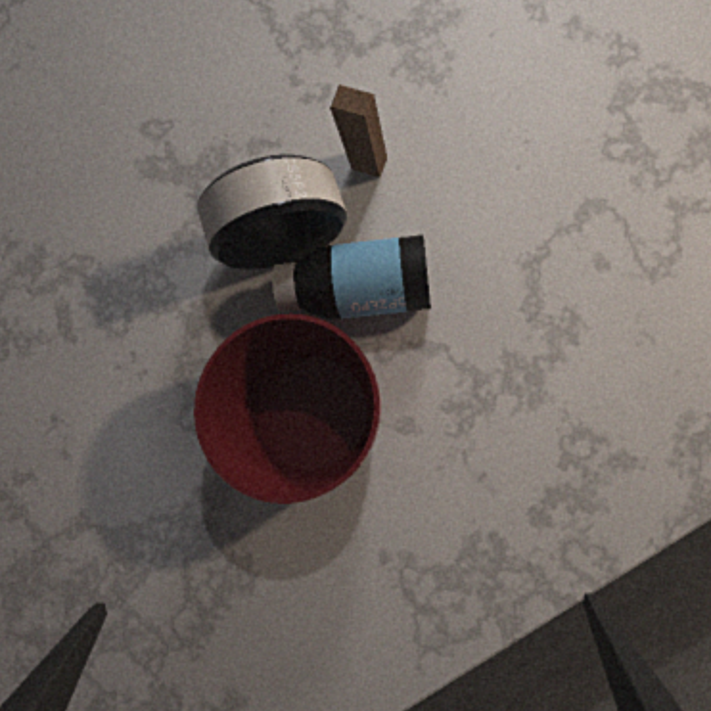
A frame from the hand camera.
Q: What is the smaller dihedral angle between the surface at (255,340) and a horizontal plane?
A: 83°.
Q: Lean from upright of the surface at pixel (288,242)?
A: 0°.
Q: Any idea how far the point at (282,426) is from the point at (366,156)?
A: 7 in.
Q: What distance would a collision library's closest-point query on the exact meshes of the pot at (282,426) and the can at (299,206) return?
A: 2 in.
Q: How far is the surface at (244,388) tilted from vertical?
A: 16°.
